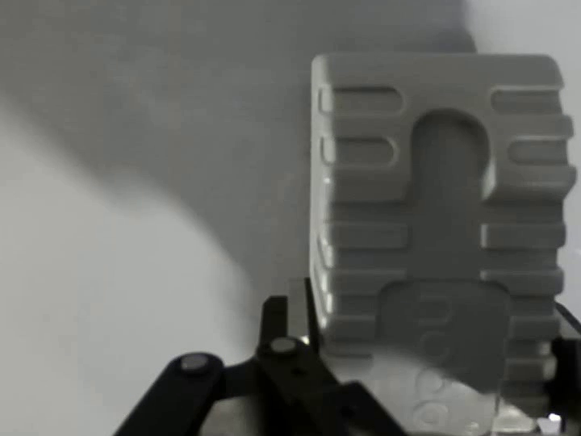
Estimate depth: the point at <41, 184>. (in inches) 6.6 in
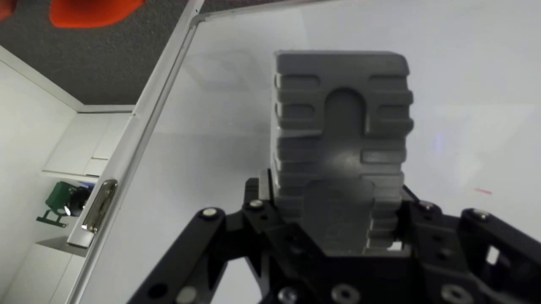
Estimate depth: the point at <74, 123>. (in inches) 128.5 in
